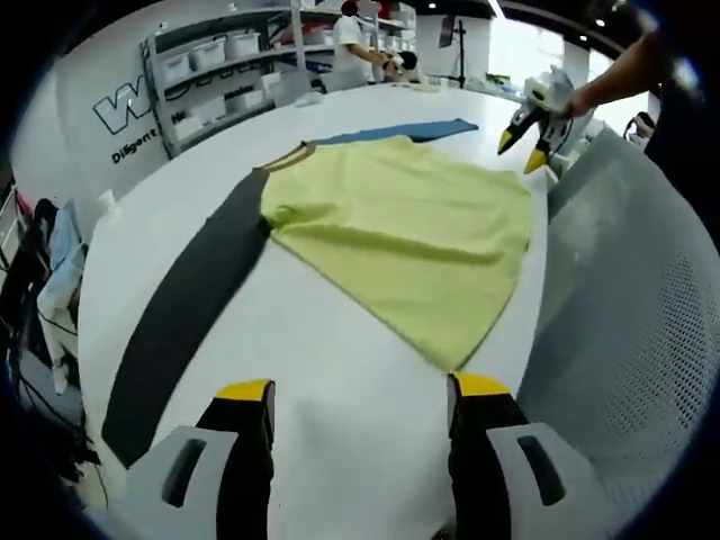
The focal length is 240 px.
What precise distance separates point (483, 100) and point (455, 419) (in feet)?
5.016

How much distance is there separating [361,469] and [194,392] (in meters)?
0.138

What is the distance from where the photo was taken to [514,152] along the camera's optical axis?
405 mm

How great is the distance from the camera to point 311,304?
18.7 centimetres

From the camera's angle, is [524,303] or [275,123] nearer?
[524,303]

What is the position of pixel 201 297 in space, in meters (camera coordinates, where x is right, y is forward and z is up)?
(-0.161, 0.196, -0.028)

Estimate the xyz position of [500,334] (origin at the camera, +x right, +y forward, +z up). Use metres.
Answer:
(0.103, 0.157, -0.050)

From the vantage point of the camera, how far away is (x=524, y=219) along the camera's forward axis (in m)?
0.247

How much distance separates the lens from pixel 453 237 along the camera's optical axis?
0.739ft

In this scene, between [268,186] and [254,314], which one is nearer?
[254,314]

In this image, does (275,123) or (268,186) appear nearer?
(268,186)

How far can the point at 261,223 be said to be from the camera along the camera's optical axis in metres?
0.237

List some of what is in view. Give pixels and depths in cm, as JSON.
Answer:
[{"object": "white table", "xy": [338, 371], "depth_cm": 15.0}, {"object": "garment", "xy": [405, 242], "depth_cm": 21.5}]

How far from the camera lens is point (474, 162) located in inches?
13.94

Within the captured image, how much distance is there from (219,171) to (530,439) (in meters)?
0.591

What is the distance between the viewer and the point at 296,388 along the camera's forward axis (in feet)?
0.466

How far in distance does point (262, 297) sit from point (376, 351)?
0.109 metres

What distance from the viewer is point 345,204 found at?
0.269 m
